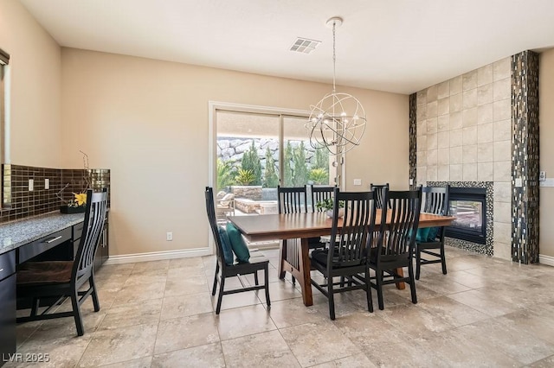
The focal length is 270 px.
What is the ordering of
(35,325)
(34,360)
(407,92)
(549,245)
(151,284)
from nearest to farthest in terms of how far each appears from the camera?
(34,360), (35,325), (151,284), (549,245), (407,92)

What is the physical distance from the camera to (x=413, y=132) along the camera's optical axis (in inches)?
213

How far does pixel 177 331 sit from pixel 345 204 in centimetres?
165

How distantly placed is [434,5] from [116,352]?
13.3ft

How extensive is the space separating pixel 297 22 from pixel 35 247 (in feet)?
10.3

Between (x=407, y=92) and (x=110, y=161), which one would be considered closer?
(x=110, y=161)

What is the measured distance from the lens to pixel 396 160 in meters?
5.39

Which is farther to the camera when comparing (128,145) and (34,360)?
(128,145)

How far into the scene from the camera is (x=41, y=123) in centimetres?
300

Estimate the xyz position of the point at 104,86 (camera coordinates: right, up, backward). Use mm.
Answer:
(-2345, 1322, -3607)

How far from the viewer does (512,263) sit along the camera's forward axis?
12.1ft

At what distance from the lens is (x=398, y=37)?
3.26 meters

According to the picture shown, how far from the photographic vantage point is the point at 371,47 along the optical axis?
11.6 feet

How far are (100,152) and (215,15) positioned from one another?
2.35 m

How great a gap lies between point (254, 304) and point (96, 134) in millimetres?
3075

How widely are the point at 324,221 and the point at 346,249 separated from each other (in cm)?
43

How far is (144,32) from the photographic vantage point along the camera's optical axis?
313 cm

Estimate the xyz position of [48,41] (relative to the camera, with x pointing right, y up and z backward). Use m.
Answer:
(-2.71, 1.68, -3.14)

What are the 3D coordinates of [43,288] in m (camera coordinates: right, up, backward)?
(-1.66, -0.75, -1.89)

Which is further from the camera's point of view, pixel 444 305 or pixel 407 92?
pixel 407 92

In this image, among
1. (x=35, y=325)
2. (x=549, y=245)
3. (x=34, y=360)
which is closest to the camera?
(x=34, y=360)

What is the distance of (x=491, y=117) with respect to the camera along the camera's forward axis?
4.06m

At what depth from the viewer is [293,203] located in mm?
3555
